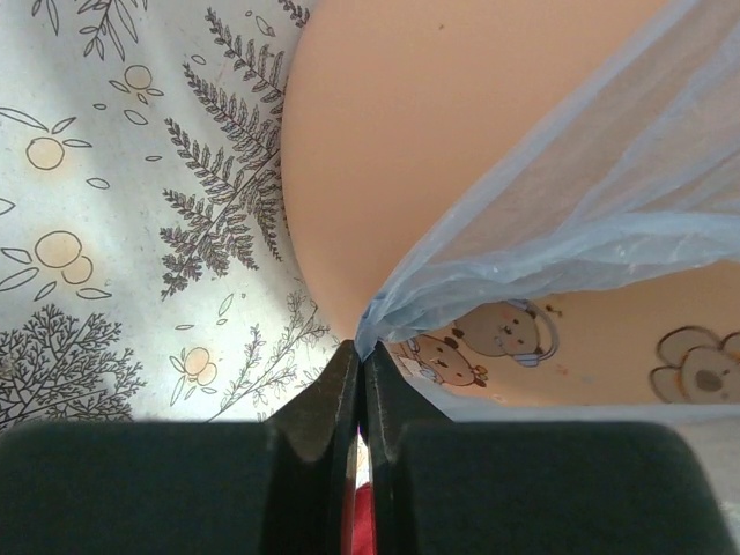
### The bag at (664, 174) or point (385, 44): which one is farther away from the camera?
My answer is point (385, 44).

